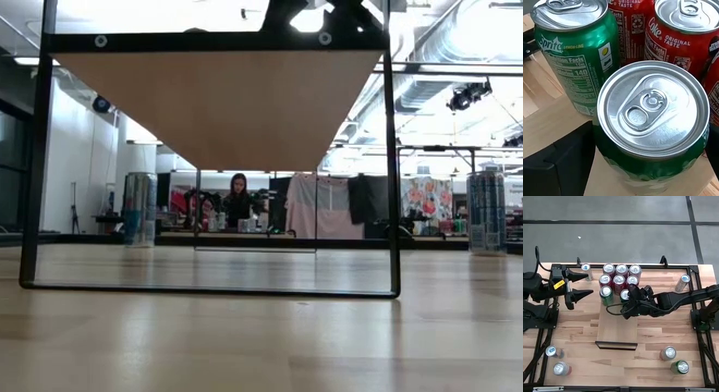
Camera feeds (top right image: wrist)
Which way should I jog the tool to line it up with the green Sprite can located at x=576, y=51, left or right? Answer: left
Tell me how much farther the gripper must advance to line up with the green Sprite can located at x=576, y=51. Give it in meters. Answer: ~0.033 m
